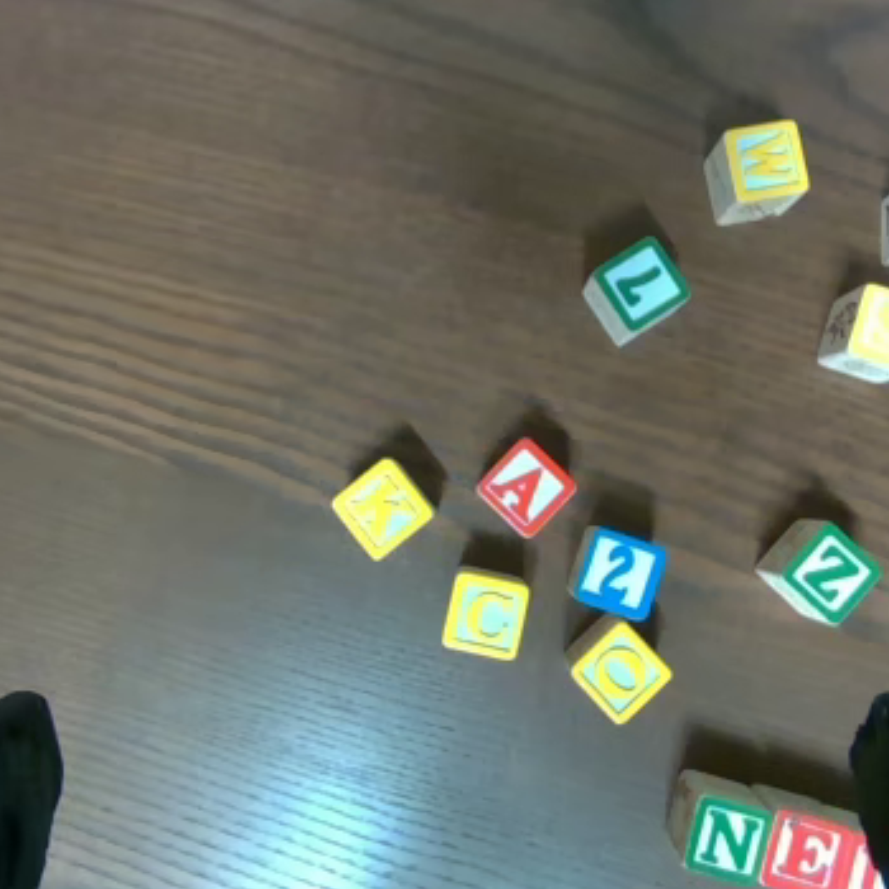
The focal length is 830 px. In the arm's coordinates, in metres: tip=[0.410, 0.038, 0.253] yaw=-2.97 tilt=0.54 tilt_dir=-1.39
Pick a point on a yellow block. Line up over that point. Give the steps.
Yellow block: at (621, 674)
Where the gripper would land: (447, 581)
Offset right in the picture: about 0.068 m
Offset up in the picture: about -0.033 m
Picture right, in the arm's axes = (cos(yaw), sin(yaw)) = (cos(-2.97), sin(-2.97)) = (-0.985, -0.171)
Picture up, in the arm's axes = (-sin(yaw), cos(yaw)) = (0.171, -0.985)
Move = offset right * picture right + offset up * picture up = 0.068 * (-0.985, -0.171) + (-0.033) * (0.171, -0.985) = (-0.073, 0.021) m
New position = tip + move = (0.410, 0.038) + (-0.073, 0.021) = (0.337, 0.059) m
Distance to move = sqrt((-0.073)^2 + 0.021^2) = 0.076 m
Lined up before the move (within 0.02 m)? 0.076 >= 0.02, so no
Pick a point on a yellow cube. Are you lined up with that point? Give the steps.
Yellow cube: at (382, 509)
Where the gripper would land: (447, 581)
Offset right in the picture: about -0.026 m
Offset up in the picture: about 0.030 m
Picture right, in the arm's axes = (cos(yaw), sin(yaw)) = (cos(-2.97), sin(-2.97)) = (-0.985, -0.171)
Picture up, in the arm's axes = (-sin(yaw), cos(yaw)) = (0.171, -0.985)
Move = offset right * picture right + offset up * picture up = -0.026 * (-0.985, -0.171) + 0.030 * (0.171, -0.985) = (0.031, -0.025) m
New position = tip + move = (0.410, 0.038) + (0.031, -0.025) = (0.441, 0.013) m
Distance to move = sqrt(0.031^2 + (-0.025)^2) = 0.040 m
Lined up (within 0.02 m)? 0.040 >= 0.02, so no
